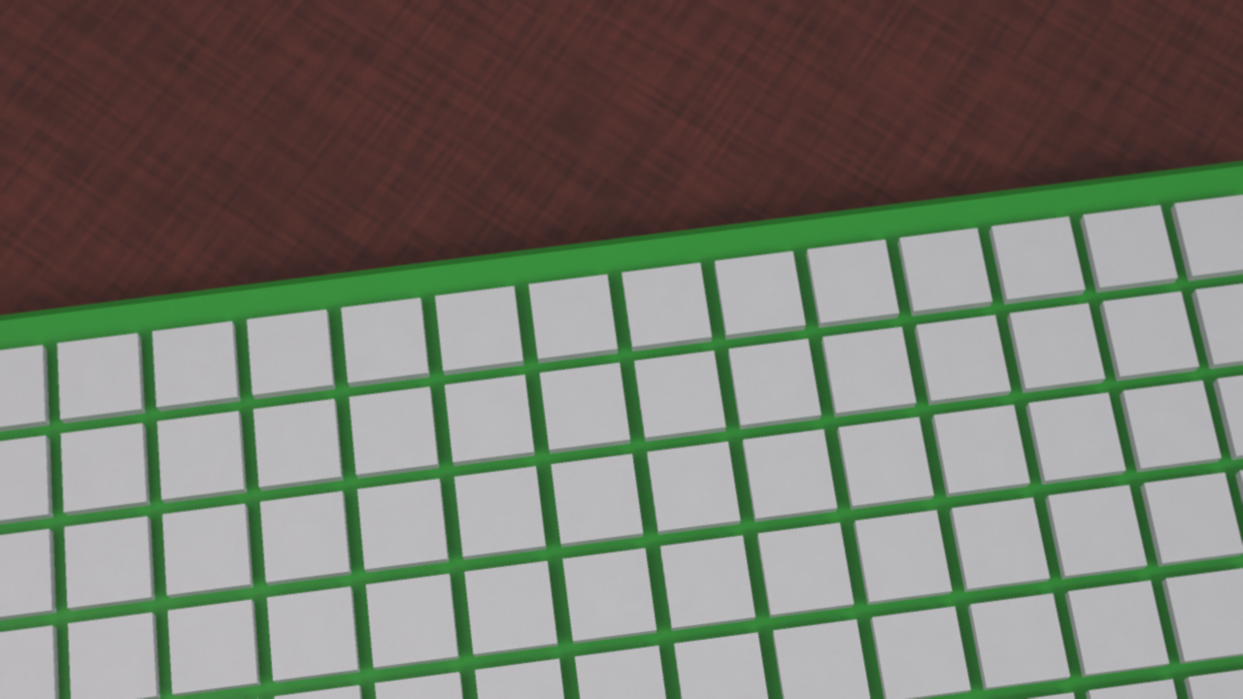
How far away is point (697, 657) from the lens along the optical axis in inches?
14.15

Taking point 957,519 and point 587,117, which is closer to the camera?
point 957,519

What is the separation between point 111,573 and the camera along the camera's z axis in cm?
36.5

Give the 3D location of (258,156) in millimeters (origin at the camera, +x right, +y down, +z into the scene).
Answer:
(-79, -42, 414)

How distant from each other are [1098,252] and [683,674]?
120 mm

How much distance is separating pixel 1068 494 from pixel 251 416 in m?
0.161

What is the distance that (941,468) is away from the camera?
37.4 centimetres

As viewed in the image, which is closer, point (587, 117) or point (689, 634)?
point (689, 634)

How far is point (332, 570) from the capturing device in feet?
1.198

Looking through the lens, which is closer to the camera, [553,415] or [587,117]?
[553,415]

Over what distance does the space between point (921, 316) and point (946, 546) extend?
48 mm

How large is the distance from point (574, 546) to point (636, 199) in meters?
0.083

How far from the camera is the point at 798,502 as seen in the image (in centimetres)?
36.9

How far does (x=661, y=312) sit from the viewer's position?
382 millimetres

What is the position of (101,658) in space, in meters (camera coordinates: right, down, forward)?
(-0.099, 0.059, 0.360)

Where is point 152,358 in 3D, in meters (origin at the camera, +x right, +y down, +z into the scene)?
(-0.094, 0.002, 0.382)

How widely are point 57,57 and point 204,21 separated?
0.033 meters

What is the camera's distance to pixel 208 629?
0.362m

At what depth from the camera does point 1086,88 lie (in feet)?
1.373

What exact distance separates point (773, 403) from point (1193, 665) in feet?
0.309

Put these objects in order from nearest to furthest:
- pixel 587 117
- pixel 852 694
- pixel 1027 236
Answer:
pixel 852 694
pixel 1027 236
pixel 587 117

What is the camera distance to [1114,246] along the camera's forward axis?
386 mm

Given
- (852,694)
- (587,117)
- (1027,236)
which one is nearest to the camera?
(852,694)
